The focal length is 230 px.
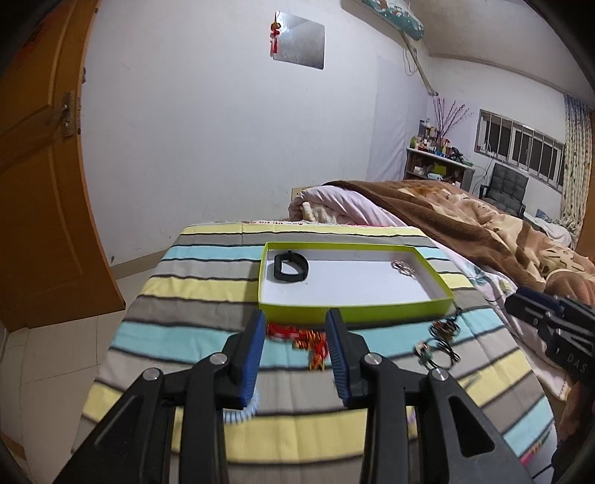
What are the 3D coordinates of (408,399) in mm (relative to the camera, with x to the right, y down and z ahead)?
(41, 51, 62)

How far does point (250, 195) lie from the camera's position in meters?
1.375

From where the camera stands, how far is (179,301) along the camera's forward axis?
285mm

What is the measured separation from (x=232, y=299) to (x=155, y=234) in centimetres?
110.3

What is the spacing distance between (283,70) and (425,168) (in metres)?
1.875

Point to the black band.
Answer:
(291, 266)

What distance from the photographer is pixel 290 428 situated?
0.161 m

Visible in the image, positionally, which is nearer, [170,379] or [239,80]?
[170,379]

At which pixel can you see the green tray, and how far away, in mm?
(353,309), 259 mm

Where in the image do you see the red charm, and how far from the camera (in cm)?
(301, 337), 24.5 cm

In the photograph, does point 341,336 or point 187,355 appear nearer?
point 341,336

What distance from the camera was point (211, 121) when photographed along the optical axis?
101.5 centimetres

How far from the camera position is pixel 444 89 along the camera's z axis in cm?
171.4

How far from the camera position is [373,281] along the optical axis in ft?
1.151

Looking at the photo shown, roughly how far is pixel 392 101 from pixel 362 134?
1.931ft

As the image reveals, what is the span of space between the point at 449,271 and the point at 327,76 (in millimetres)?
1517

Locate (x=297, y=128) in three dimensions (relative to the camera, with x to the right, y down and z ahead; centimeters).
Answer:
(2.1, -82.3, 131.2)

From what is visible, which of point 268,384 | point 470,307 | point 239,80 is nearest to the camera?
point 268,384

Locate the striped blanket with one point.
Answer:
[193, 283]

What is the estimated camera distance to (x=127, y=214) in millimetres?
978

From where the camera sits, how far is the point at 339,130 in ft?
4.923
